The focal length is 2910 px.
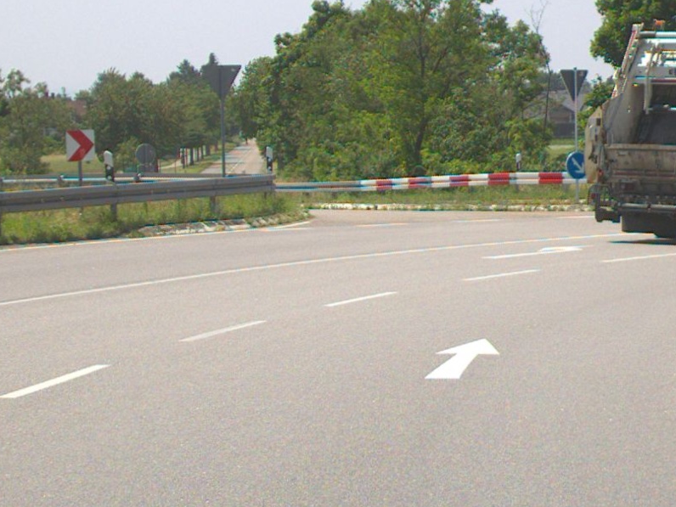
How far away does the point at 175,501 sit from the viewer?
12917mm

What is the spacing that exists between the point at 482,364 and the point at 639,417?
4365 mm

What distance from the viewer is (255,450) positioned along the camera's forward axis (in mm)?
14997

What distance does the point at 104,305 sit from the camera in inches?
1144

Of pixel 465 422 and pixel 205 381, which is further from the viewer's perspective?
pixel 205 381

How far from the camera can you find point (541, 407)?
17.7 meters

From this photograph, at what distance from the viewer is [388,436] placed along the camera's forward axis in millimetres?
15702

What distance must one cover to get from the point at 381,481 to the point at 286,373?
6.93 metres

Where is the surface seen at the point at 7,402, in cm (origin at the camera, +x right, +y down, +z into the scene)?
(-201, 90, 1788)

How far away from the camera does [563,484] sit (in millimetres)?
13544

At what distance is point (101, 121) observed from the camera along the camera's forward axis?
4666cm

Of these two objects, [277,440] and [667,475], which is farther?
[277,440]

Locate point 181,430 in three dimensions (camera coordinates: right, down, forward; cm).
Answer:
(-87, 97, 1620)

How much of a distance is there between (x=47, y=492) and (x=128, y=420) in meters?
3.60

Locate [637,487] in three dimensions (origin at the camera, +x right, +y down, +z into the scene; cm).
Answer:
(139, 108, 1346)

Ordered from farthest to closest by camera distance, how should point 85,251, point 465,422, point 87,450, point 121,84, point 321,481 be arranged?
point 121,84 > point 85,251 > point 465,422 > point 87,450 > point 321,481

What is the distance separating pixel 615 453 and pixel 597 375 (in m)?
5.39

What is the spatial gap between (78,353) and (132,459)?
8006 millimetres

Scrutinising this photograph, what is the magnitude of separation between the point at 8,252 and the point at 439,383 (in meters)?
20.7

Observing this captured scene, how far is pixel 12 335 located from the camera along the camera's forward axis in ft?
81.7

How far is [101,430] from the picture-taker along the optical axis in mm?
16186

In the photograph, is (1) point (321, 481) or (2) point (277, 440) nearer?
(1) point (321, 481)

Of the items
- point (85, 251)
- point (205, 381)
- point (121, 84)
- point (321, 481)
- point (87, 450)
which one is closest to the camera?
point (321, 481)
